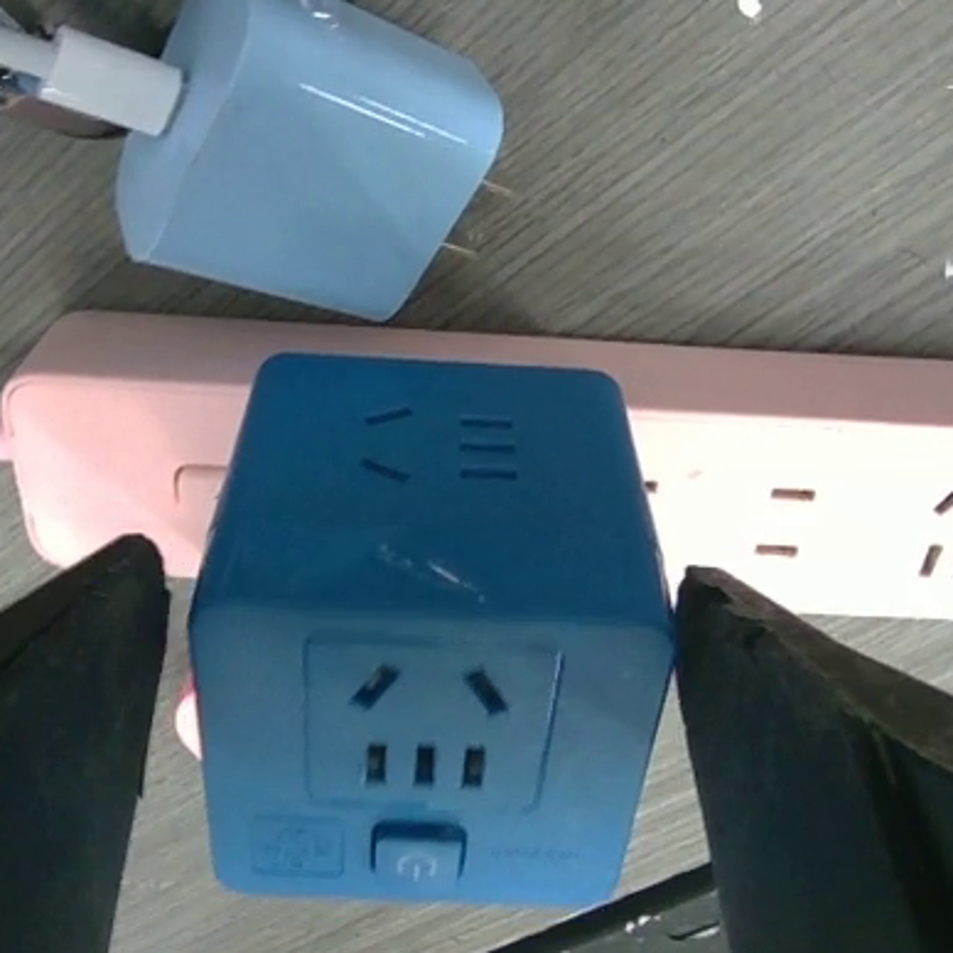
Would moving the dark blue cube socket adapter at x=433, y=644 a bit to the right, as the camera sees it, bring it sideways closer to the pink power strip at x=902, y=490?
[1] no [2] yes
[2]

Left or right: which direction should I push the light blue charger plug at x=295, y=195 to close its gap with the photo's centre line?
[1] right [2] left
[1]

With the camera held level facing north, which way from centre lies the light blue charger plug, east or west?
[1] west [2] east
[1]

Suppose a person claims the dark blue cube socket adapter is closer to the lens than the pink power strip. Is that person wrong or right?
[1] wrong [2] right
[2]

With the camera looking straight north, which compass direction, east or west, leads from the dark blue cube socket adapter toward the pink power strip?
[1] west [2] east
[2]

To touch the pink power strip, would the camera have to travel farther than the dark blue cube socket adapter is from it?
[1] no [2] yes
[2]

